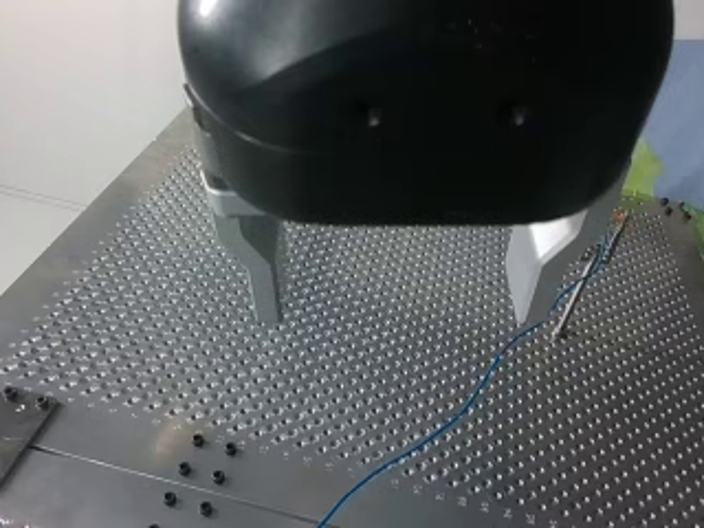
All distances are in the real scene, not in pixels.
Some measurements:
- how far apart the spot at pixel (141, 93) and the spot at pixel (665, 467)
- 146 centimetres
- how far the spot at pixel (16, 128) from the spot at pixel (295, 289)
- 139 centimetres
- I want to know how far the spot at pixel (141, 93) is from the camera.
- 168 centimetres
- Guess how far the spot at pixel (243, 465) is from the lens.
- 58 centimetres
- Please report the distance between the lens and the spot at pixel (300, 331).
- 72 centimetres
